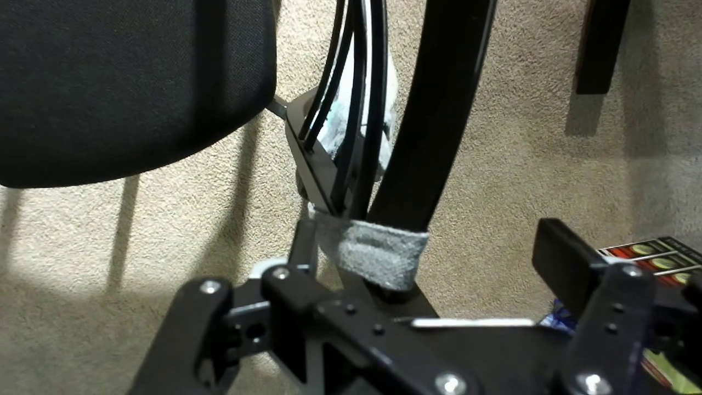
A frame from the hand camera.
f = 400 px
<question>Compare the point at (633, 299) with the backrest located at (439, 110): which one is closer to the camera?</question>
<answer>point at (633, 299)</answer>
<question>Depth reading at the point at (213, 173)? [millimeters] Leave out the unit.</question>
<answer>1047</answer>
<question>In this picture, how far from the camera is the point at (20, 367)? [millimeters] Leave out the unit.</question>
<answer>1216</answer>
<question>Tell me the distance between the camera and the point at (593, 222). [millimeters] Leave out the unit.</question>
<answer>1172</answer>
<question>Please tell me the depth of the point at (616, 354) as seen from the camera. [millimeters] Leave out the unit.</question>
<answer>76</answer>
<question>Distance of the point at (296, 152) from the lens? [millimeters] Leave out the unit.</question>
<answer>404</answer>
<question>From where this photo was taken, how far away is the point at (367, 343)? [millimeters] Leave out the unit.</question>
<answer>81</answer>
